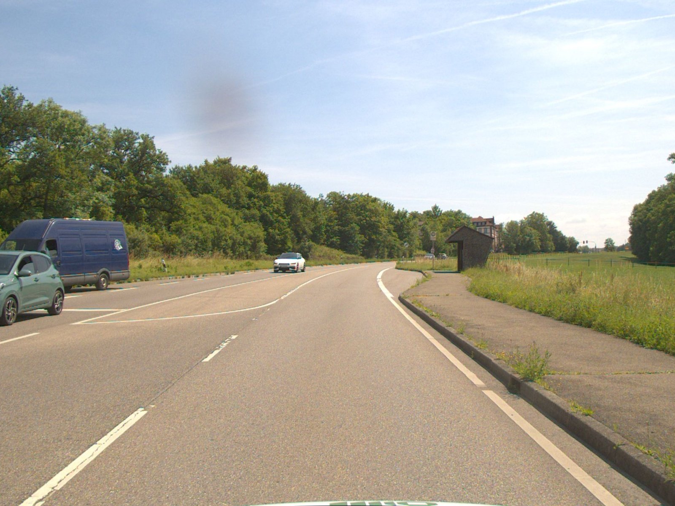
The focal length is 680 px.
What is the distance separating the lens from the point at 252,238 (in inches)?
3099

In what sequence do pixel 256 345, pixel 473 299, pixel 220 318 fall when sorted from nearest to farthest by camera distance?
1. pixel 256 345
2. pixel 220 318
3. pixel 473 299

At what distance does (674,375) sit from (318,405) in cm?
391

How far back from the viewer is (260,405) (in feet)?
22.7

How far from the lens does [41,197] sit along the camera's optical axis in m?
50.7

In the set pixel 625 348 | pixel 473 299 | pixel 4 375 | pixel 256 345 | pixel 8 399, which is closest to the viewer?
pixel 8 399

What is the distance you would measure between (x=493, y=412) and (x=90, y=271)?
23.7m

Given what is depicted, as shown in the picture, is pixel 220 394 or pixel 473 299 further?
pixel 473 299

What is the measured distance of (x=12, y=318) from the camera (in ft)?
47.3

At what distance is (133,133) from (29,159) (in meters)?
18.4

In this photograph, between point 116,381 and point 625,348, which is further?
point 625,348

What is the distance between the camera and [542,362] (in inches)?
297

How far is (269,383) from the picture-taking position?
8071 mm

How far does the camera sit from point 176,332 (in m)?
12.9

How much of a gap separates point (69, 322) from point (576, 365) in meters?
11.2

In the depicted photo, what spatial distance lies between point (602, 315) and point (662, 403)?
5970 millimetres

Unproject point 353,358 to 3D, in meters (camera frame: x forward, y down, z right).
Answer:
(9.89, 1.46, 0.24)

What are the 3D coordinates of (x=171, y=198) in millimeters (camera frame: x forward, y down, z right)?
(62503, -4751, -15130)

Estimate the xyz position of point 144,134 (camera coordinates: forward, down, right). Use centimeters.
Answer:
(6426, -1059, -1814)

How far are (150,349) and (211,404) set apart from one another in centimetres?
442

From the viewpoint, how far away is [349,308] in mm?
18842

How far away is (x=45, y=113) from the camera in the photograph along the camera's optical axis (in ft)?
172

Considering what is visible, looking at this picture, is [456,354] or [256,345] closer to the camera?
[456,354]
